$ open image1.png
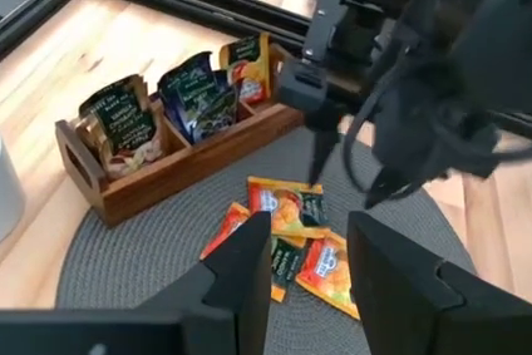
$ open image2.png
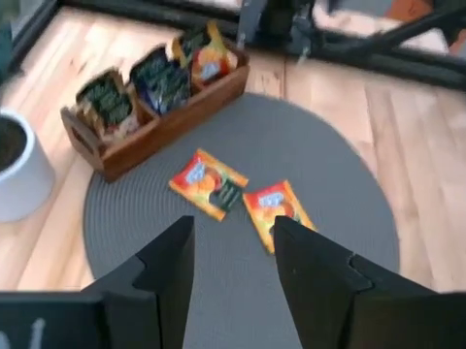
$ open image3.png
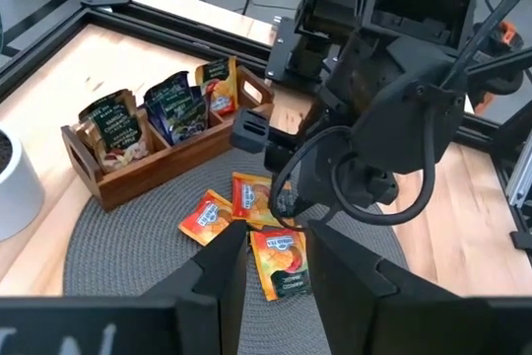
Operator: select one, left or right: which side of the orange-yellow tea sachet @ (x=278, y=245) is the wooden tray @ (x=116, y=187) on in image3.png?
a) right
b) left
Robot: b
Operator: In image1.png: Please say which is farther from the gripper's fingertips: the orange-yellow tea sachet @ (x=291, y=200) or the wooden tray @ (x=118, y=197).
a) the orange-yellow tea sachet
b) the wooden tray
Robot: a
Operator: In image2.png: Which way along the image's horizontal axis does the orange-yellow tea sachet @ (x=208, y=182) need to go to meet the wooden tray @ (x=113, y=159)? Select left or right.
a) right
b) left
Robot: b
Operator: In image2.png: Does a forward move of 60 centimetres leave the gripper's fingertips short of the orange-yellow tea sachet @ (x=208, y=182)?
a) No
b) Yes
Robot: a
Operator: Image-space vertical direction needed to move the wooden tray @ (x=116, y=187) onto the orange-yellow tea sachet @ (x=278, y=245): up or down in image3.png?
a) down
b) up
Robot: a
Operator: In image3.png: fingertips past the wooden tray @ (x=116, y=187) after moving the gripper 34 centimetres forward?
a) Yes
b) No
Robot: a
